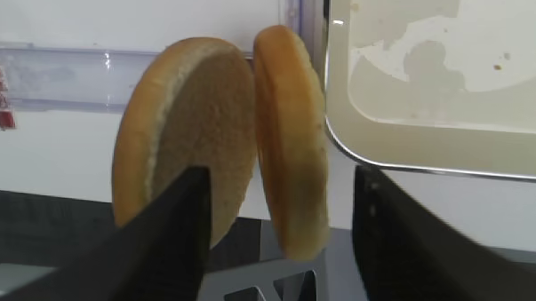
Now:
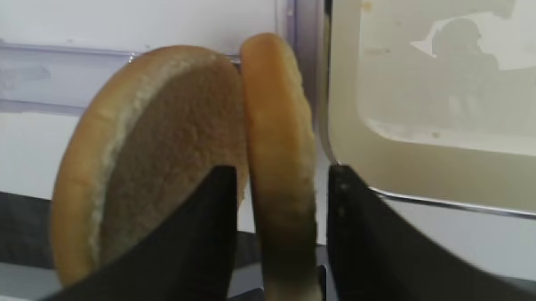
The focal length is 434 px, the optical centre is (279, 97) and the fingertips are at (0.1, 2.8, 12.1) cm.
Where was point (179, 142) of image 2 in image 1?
[206, 116]
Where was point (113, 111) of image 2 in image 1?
[163, 80]
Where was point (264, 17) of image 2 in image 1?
[268, 17]
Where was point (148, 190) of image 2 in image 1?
[183, 152]
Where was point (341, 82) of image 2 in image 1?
[335, 73]
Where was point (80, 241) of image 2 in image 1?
[138, 183]
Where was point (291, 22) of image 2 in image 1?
[293, 22]
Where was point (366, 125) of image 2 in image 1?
[357, 110]
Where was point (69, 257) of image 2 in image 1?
[128, 196]
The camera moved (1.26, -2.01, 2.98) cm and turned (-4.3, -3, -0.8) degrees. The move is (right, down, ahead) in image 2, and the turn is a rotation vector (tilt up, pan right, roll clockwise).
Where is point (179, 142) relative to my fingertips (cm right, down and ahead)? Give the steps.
In image 1: (206, 116)
Lens distortion: small
Corrected for the turn = (206, 116) rotated by (4.3, 3, 0.8) degrees = (229, 83)
Parallax in y = 83 - 142 = -59 px
Pixels from centre = 83 - 97 = -14 px
Depth = (focal length · move down - pixels from centre · move ahead) / parallax = (434 · (-2.01) - (-14) · 2.98) / (-59) = (-872.34 - (-41.72)) / (-59) = -830.62 / (-59) = 14.1 cm
Right of the camera = (x - centre x) · depth / focal length = (179 - 279) · 14.1 / 434 = -3.2 cm
Down from the camera = (y - centre y) · depth / focal length = (142 - 97) · 14.1 / 434 = 1.5 cm
From the fingertips = (right, down, depth) - fingertips = (-3.2, 1.5, 14.1) - (0.1, 2.8, 12.1) = (-3.3, -1.3, 2.0) cm
Would the fingertips close on that exact spot? no
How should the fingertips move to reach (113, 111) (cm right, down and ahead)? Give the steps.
In image 1: (163, 80)
Lens distortion: small
Corrected for the turn = (163, 80) rotated by (4.3, 3, 0.8) degrees = (187, 46)
Parallax in x = 187 - 113 = 74 px
Pixels from centre = 187 - 279 = -92 px
Depth = (focal length · move right - pixels from centre · move ahead) / parallax = (434 · 1.26 - (-92) · 2.98) / 74 = (546.84 - (-274.16)) / 74 = 821 / 74 = 11.1 cm
Right of the camera = (x - centre x) · depth / focal length = (113 - 279) · 11.1 / 434 = -4.2 cm
Down from the camera = (y - centre y) · depth / focal length = (111 - 97) · 11.1 / 434 = 0.4 cm
From the fingertips = (right, down, depth) - fingertips = (-4.2, 0.4, 11.1) - (0.1, 2.8, 12.1) = (-4.3, -2.4, -1.0) cm
Would the fingertips close on that exact spot? no
